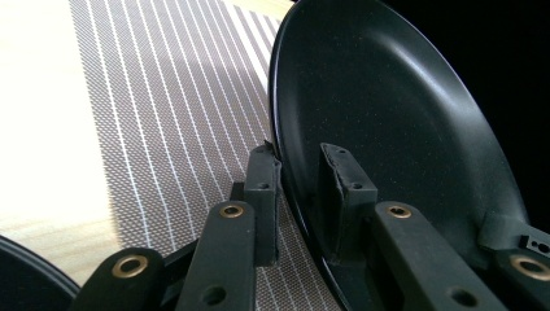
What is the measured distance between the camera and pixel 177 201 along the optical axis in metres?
0.172

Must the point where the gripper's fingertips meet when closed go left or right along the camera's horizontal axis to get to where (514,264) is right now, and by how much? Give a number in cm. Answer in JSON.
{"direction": "right", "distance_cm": 3.9}

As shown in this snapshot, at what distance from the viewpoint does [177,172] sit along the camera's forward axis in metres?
0.181

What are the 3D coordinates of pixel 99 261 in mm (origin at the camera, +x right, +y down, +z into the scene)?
(-85, 51, 135)

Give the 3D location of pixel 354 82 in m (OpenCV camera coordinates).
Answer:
(0.054, -0.050, 0.191)

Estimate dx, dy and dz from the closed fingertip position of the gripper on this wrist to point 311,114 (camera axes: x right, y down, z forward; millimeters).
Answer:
(11, -31, 47)

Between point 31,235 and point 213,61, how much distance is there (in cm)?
18.5

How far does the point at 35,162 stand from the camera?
13.9 centimetres

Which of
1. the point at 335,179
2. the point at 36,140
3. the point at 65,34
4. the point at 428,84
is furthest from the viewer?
the point at 428,84

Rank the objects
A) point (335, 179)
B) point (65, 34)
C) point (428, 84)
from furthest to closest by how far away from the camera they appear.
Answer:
point (428, 84) → point (65, 34) → point (335, 179)

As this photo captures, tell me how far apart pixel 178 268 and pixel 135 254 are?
1.0cm

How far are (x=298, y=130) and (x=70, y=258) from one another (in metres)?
0.123

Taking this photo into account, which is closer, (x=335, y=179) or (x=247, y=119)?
(x=335, y=179)

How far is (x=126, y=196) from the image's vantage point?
15.6 centimetres

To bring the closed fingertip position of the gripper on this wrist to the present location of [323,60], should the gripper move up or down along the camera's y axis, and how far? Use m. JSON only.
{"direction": "up", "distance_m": 0.068}

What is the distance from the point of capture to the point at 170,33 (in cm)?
24.1

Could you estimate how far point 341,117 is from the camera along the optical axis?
0.176m

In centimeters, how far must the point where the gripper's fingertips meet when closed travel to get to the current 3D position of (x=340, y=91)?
9.0

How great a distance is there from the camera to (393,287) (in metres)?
0.064

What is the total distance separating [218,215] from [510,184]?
0.224 meters

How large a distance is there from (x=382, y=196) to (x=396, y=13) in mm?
143

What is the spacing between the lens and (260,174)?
0.286 ft

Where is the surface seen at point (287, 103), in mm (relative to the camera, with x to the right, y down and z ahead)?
(6, -26, 139)

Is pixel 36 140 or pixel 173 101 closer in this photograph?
pixel 36 140

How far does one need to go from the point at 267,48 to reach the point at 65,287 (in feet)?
0.944

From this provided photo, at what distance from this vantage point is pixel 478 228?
7.31 inches
